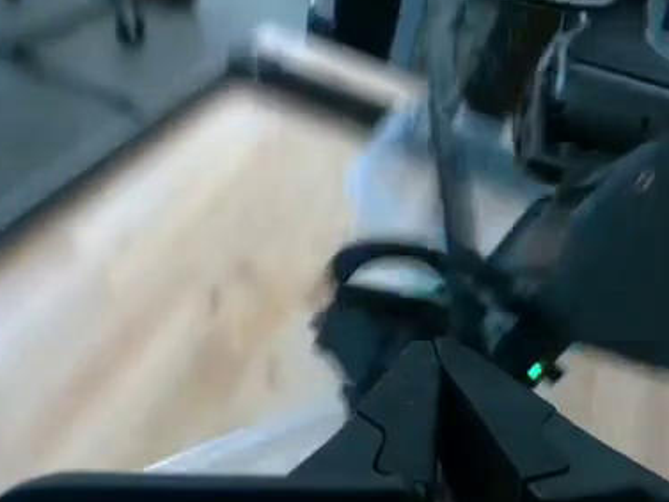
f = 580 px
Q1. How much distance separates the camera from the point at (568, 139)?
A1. 25.6cm

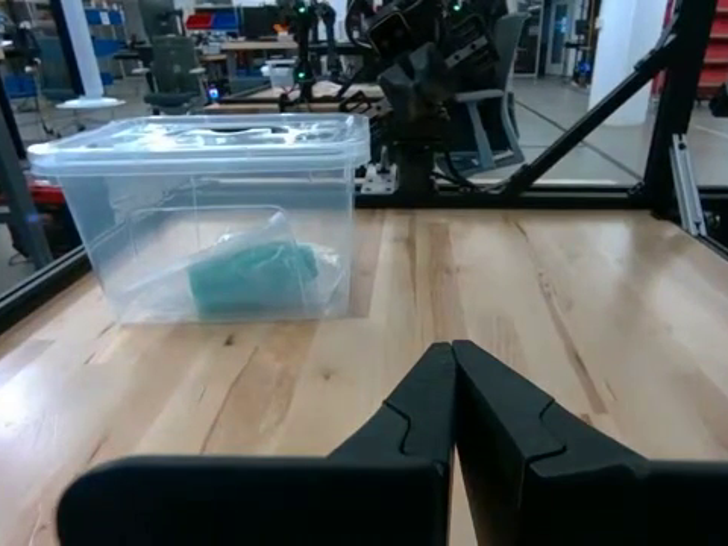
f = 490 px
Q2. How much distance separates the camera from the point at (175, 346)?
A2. 42.1cm

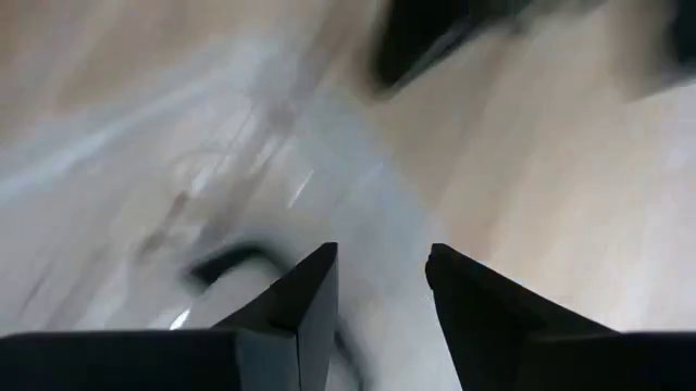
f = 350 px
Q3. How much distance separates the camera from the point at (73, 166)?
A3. 13.7cm

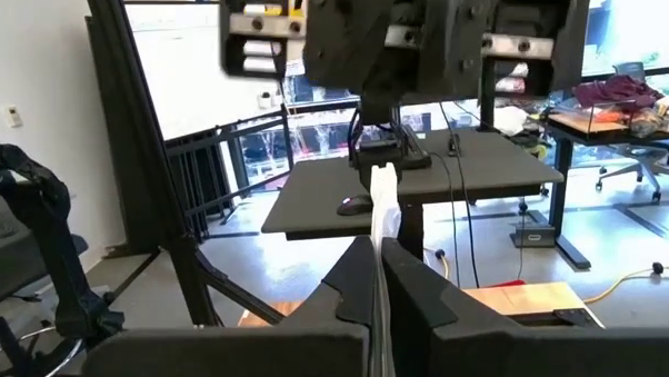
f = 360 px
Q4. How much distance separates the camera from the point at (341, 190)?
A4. 117.7cm

